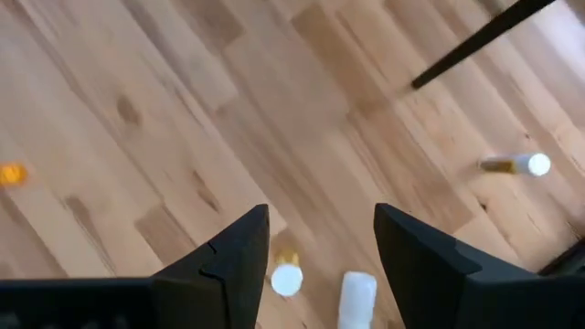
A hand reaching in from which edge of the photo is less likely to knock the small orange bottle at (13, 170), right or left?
right
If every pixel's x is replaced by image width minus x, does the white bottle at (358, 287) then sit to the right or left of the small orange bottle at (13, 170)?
left
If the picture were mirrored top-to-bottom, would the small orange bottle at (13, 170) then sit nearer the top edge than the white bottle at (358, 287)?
no
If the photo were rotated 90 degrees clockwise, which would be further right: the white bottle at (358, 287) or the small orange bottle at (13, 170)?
the small orange bottle
